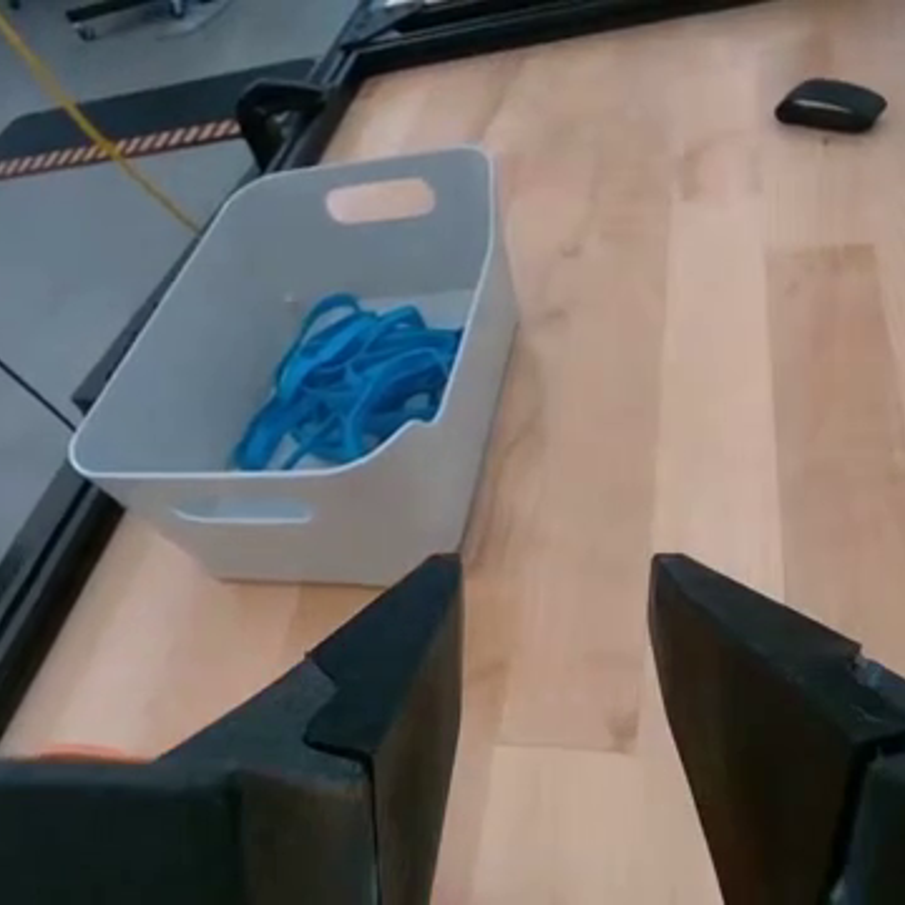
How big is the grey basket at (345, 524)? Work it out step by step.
Real size ≈ 21.9 cm
Edge pixels: (212, 574), (484, 154)
Size in the image = √((484 - 212)² + (574 - 154)²) = 500 px
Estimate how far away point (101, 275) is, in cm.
232.6
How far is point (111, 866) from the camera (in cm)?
3.6
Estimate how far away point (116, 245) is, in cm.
242.9
